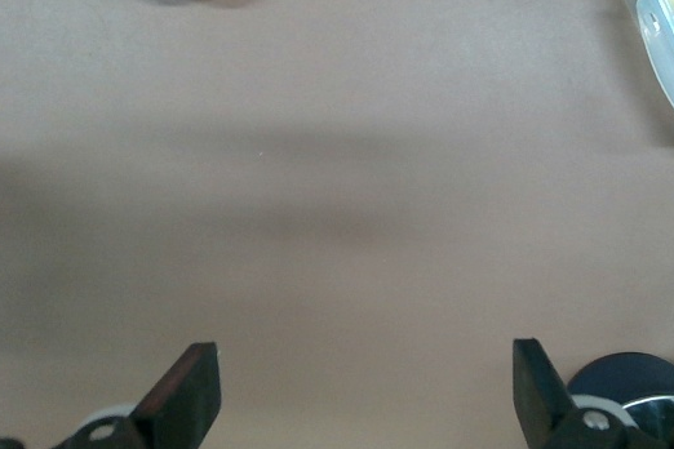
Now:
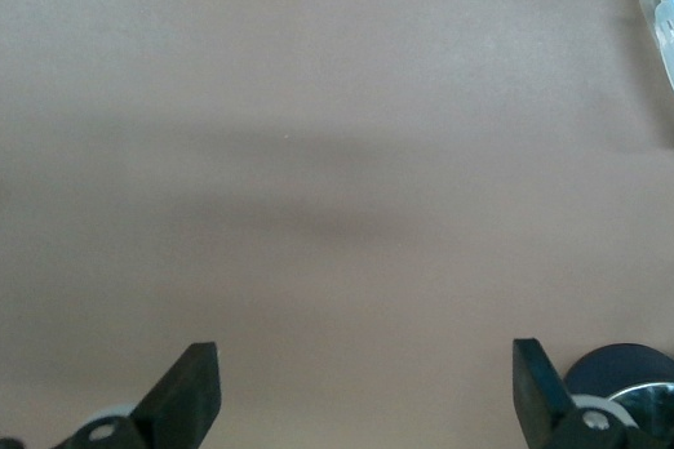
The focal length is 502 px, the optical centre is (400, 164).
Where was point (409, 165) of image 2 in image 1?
[389, 178]
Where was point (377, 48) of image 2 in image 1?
[349, 57]
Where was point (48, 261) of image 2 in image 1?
[26, 293]
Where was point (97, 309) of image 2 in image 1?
[79, 339]
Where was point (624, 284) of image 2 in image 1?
[622, 291]
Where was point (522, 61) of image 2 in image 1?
[501, 63]
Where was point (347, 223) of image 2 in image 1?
[329, 241]
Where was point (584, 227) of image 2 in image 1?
[576, 233]
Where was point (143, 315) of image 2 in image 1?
[127, 344]
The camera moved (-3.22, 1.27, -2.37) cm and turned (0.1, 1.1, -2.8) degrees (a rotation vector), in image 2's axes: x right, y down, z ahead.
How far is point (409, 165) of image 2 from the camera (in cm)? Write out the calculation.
Same point in image 1: (389, 178)
Lens distortion: small
Without the rotation = (389, 178) rotated by (-0.1, -1.1, 2.8) degrees = (379, 178)
Shift in x = 379 - 409 = -30 px
Pixels from centre = 379 - 400 = -21 px
Depth = (focal length · move right - pixels from centre · move ahead) / shift = (502 · (-3.22) - (-21) · (-2.37)) / (-30) = (-1616.44 - 49.77) / (-30) = -1666.21 / (-30) = 55.5 cm
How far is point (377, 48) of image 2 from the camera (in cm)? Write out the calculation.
Same point in image 1: (349, 57)
Lens distortion: small
Without the rotation = (349, 57) rotated by (-0.1, -1.1, 2.8) degrees = (345, 55)
Shift in x = 345 - 377 = -32 px
Pixels from centre = 345 - 400 = -55 px
Depth = (focal length · move right - pixels from centre · move ahead) / shift = (502 · (-3.22) - (-55) · (-2.37)) / (-32) = (-1616.44 - 130.35) / (-32) = -1746.79 / (-32) = 54.6 cm
